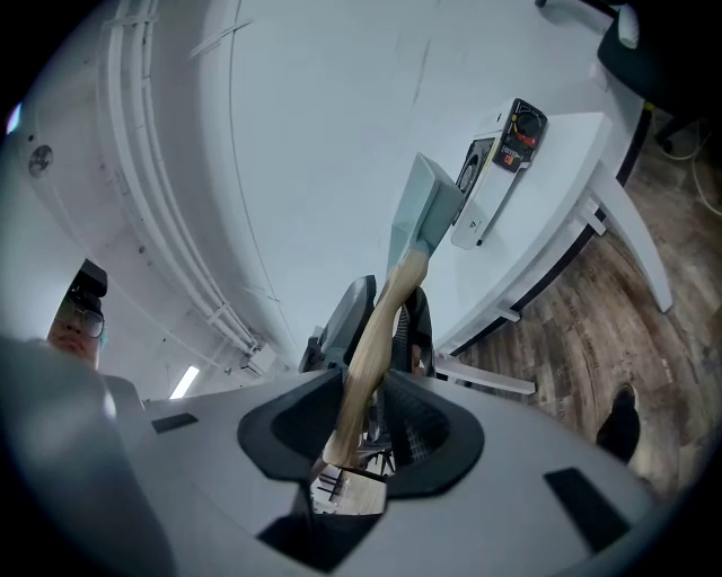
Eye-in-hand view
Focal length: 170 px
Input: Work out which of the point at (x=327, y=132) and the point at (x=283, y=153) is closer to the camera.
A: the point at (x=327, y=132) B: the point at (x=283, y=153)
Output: A
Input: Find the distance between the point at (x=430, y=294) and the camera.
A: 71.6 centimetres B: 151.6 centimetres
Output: A
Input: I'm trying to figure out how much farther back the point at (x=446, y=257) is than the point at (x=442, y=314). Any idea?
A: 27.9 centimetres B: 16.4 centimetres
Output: B
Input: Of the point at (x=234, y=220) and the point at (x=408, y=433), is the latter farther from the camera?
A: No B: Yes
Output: A
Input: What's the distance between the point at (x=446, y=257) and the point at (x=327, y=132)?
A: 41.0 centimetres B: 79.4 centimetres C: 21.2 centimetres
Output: B
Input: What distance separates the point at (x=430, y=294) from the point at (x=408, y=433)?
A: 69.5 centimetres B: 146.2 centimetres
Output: A
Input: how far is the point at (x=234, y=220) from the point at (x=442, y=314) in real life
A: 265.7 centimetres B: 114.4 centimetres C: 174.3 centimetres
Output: C
